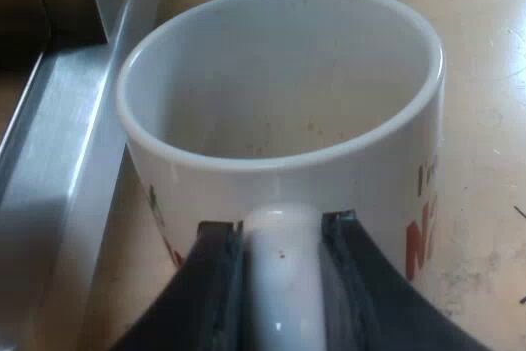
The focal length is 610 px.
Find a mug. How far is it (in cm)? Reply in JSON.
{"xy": [279, 106], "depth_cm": 19.7}
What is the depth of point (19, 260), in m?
0.169
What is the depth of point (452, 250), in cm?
23.0
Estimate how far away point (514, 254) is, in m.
0.228
